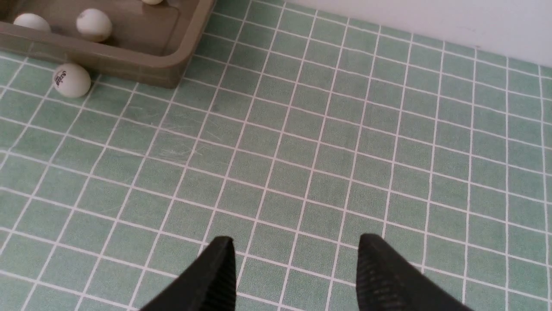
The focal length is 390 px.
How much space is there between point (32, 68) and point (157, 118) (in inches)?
6.85

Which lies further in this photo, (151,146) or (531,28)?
(531,28)

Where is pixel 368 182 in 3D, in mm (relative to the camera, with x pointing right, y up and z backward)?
(103, -24, -481)

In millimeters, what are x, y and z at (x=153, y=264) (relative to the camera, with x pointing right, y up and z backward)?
(-139, -108, -414)

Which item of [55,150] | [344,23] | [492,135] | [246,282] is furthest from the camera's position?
[344,23]

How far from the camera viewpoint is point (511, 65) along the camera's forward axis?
587 mm

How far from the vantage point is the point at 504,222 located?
478 mm

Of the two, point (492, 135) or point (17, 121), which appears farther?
point (492, 135)

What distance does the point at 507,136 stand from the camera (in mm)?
532

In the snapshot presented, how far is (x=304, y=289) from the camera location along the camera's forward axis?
420 millimetres

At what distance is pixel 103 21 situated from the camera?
0.510m

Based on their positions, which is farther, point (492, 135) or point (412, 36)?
point (412, 36)

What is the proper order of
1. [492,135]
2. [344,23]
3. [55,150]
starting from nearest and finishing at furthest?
[55,150] < [492,135] < [344,23]

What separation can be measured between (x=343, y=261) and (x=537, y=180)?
28.3 centimetres

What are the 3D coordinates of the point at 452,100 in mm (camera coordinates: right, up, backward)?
(233, 87, -548)

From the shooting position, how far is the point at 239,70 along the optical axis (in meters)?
0.531

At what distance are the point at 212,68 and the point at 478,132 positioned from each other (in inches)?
14.45

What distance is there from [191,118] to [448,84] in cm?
36.2

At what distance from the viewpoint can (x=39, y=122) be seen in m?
0.467

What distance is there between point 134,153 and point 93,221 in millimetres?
88

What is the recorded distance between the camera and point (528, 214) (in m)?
0.485

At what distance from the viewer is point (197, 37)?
437 mm

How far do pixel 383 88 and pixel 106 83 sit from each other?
36.6 centimetres
